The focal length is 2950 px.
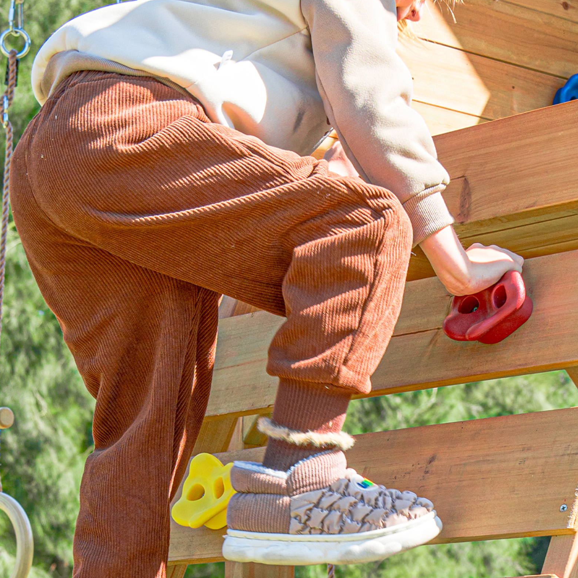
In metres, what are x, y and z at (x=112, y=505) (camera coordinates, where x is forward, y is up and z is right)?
(4.78, -0.35, -0.29)

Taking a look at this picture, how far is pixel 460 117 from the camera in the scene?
7.49 metres

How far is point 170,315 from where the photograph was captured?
4.99 m

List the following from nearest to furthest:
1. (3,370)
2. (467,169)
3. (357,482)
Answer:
(357,482) → (467,169) → (3,370)

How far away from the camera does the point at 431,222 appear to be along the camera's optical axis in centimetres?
491

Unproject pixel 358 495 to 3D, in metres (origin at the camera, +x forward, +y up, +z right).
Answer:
(4.50, -0.32, 0.11)

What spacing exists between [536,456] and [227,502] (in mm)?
902

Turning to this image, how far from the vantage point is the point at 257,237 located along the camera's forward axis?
4.72 m

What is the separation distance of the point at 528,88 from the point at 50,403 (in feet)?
61.5

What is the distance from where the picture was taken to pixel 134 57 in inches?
185

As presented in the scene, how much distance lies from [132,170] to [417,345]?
128 centimetres

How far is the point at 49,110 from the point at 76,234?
211 millimetres

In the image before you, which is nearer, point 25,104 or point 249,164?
point 249,164

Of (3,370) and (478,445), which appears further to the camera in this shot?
(3,370)

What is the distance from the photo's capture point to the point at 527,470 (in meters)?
4.87

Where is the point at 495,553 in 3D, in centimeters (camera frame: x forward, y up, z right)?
(2822, -254, 198)

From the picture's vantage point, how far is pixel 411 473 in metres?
5.26

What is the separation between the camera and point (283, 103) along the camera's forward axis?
4.94 metres

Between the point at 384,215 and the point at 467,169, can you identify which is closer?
the point at 384,215

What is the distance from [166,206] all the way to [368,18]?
0.50m

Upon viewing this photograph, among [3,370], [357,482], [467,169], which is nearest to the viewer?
[357,482]

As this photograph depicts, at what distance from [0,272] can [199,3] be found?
137 inches

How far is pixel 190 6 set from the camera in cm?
481
